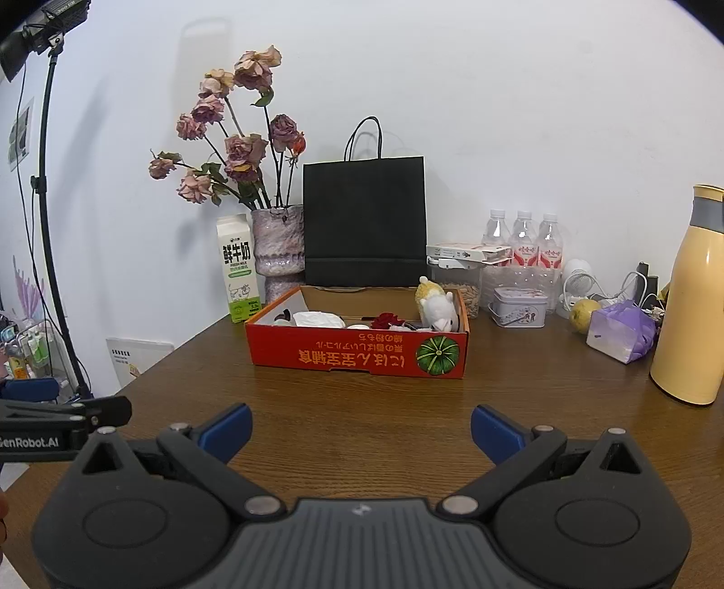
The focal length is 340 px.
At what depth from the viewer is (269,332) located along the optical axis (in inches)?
19.01

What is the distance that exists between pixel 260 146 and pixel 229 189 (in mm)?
149

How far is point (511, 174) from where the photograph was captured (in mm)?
635

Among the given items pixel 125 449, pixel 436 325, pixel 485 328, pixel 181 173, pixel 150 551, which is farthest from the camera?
pixel 181 173

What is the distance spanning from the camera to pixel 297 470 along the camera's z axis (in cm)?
30.5

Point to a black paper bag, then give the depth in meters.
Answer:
[364, 222], 0.639 meters

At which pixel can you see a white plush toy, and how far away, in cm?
(437, 307), 47.2 cm

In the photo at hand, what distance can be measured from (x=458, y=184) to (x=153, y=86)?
3.187ft

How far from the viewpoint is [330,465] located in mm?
311

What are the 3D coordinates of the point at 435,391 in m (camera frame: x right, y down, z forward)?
(0.095, 0.085, 0.428)

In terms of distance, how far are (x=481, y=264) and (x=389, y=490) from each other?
1.544 ft

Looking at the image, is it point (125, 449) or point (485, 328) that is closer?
point (125, 449)

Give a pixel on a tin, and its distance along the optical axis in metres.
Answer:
(519, 307), 0.601 metres

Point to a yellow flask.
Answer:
[694, 299]

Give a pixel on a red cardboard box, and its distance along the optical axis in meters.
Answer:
[357,354], 0.466 meters

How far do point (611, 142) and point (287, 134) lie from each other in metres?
0.728

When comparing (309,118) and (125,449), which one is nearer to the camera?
(125,449)

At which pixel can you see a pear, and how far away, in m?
[582,316], 0.540 m

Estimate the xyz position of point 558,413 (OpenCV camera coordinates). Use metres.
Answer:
(0.241, 0.107, 0.353)

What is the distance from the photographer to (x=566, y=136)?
0.567m

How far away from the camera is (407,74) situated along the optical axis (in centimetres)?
59.6

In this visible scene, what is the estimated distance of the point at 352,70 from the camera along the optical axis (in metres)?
0.614

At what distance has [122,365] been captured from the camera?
110.5cm
